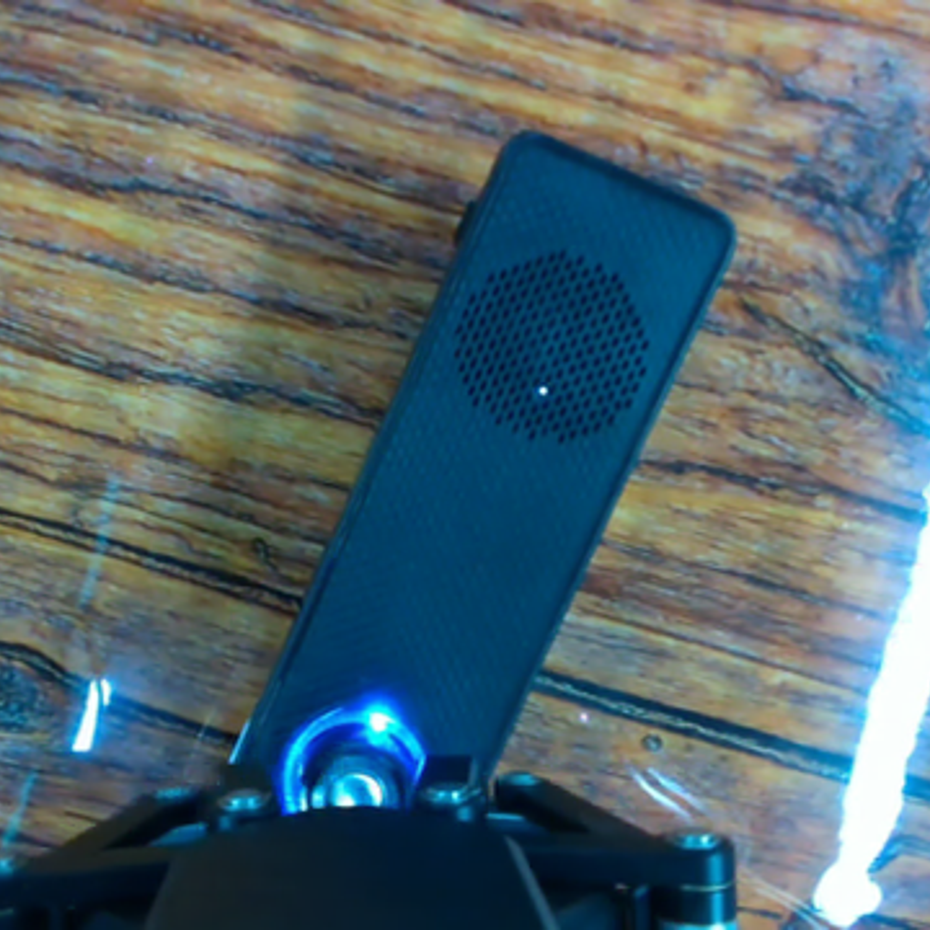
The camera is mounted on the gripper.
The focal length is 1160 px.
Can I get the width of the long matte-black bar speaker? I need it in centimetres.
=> 5.7 cm
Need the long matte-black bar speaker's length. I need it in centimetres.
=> 13.7 cm
